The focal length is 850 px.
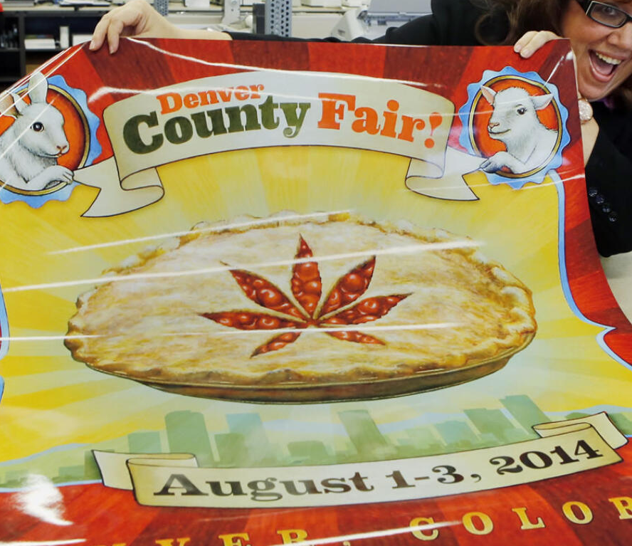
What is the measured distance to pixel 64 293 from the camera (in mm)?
1129

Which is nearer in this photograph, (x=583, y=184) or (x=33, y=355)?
(x=33, y=355)

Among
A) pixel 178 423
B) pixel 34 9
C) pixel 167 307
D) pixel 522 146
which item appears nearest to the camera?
pixel 178 423

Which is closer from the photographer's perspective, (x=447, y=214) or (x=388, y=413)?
(x=388, y=413)

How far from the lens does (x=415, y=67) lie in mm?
1359

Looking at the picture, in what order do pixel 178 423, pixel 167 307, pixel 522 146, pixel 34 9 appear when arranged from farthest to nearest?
pixel 34 9
pixel 522 146
pixel 167 307
pixel 178 423

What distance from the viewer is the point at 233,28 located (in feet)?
15.6

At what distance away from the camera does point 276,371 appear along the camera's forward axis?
102cm

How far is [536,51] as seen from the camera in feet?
4.55

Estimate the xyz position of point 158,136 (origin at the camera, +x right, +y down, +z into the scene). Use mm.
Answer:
(-235, -204, 1262)

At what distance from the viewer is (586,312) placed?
120cm

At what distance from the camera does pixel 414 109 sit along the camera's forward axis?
1.34 metres

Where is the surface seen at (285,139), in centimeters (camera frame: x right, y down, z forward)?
(-5, -20, 129)

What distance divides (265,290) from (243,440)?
0.31 metres

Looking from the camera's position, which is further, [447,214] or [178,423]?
[447,214]

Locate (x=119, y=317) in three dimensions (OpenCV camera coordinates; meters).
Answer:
(-0.26, 0.06, 1.11)

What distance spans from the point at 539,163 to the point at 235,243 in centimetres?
50

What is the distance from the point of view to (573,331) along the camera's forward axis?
1157 mm

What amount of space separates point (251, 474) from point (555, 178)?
739mm

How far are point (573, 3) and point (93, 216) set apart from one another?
0.97m

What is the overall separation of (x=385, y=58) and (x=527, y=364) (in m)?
0.56

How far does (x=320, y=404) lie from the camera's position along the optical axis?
3.22ft

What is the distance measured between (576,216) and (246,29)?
12.1 ft
